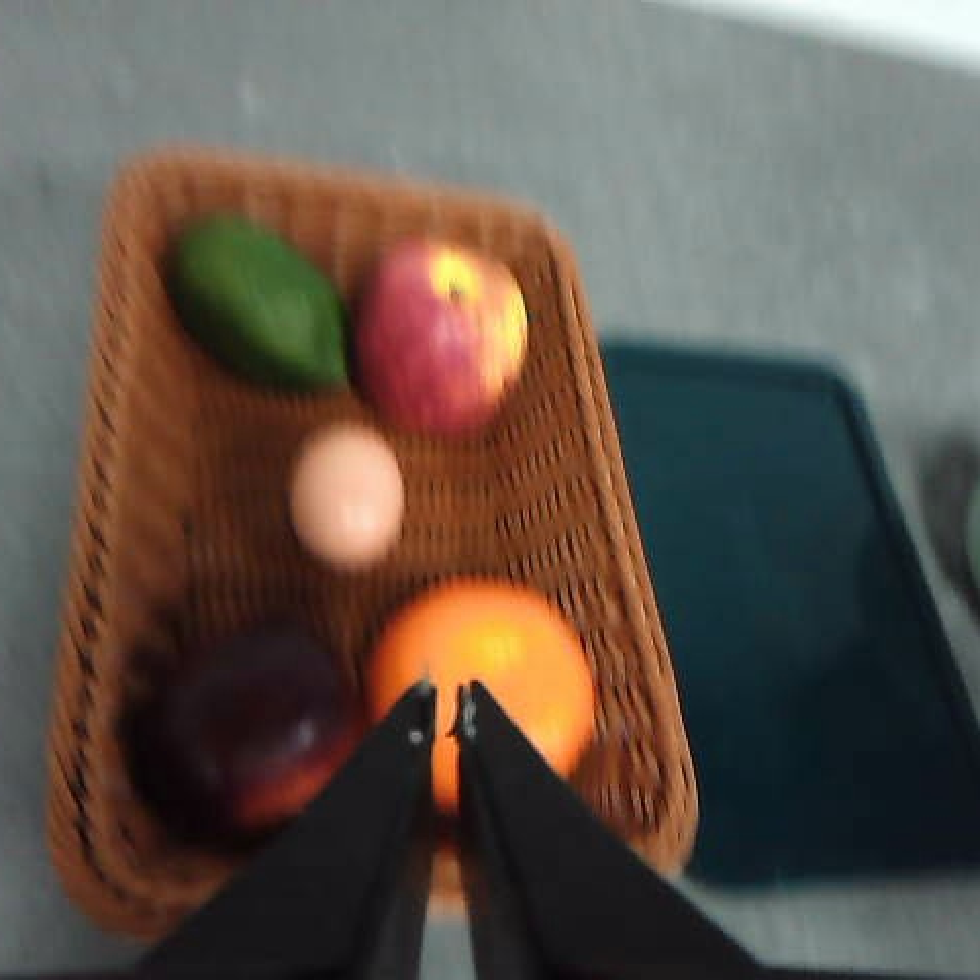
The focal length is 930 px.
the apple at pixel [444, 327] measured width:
0.066 metres
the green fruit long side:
0.084 metres
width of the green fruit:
0.052 metres
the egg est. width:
0.042 metres
